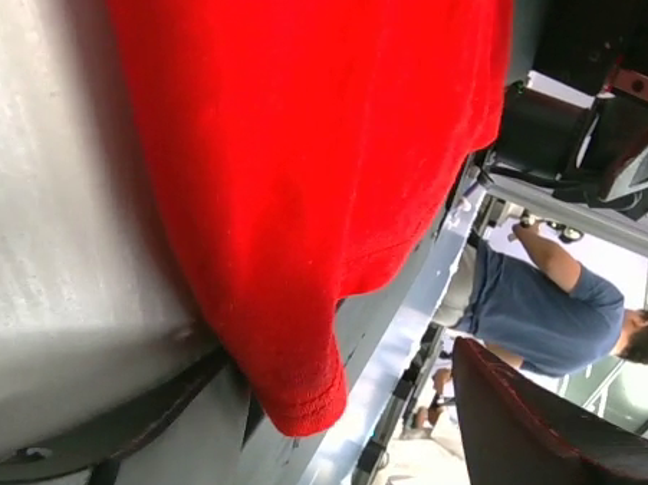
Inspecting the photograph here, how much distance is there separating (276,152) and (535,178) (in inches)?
15.96

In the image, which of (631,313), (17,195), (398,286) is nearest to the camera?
(17,195)

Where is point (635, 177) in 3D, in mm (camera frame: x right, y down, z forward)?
(135, -29, 238)

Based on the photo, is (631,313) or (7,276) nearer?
(7,276)

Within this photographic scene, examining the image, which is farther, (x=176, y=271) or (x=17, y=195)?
(x=176, y=271)

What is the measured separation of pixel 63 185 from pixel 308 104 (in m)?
0.042

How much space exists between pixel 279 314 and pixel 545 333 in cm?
209.5

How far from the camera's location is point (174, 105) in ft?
0.230

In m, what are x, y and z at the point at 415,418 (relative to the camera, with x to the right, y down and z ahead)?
(0.504, 0.963, 3.001)

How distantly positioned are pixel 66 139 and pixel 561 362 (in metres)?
2.264

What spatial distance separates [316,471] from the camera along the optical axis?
0.382 metres

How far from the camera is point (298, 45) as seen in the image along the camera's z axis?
0.284 feet

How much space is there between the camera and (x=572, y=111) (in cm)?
43.4

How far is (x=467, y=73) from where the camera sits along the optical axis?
0.146m

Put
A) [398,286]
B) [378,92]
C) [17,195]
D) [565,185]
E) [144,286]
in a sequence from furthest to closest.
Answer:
[565,185], [398,286], [378,92], [144,286], [17,195]

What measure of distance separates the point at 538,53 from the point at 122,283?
0.906 feet

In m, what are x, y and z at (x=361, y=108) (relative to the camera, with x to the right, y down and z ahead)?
(0.007, -0.025, 0.108)

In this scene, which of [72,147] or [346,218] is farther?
[346,218]

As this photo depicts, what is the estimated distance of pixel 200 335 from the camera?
0.401 ft

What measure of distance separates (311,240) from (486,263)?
204.9 centimetres

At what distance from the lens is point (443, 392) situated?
3089 millimetres

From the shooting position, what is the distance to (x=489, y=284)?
2029 mm

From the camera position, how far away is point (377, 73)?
4.78 inches
